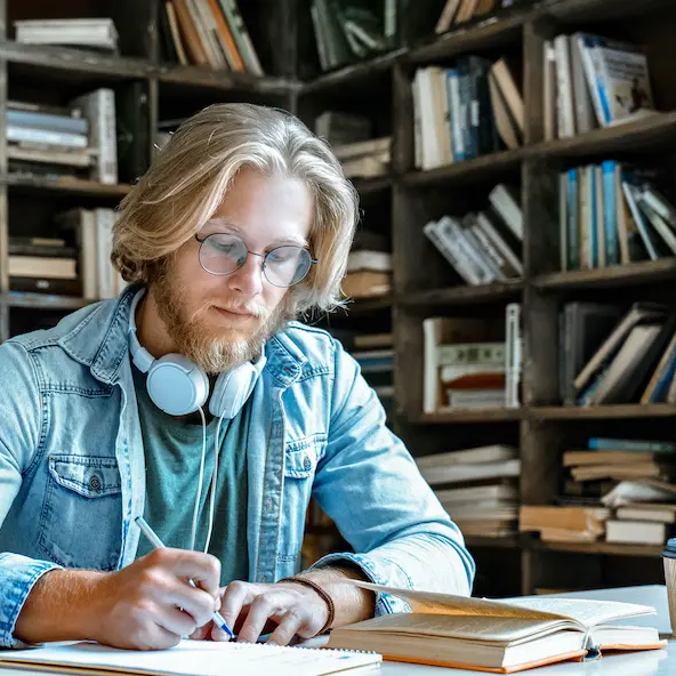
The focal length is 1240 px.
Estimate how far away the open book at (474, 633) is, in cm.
129.7
